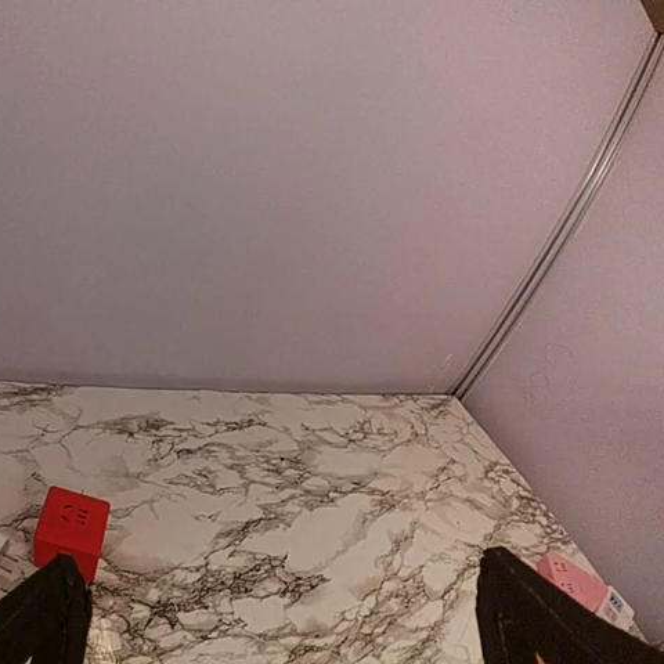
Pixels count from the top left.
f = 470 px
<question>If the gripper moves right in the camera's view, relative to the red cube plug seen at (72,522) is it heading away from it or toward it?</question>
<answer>away from it</answer>
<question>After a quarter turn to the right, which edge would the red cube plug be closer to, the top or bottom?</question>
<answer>top</answer>
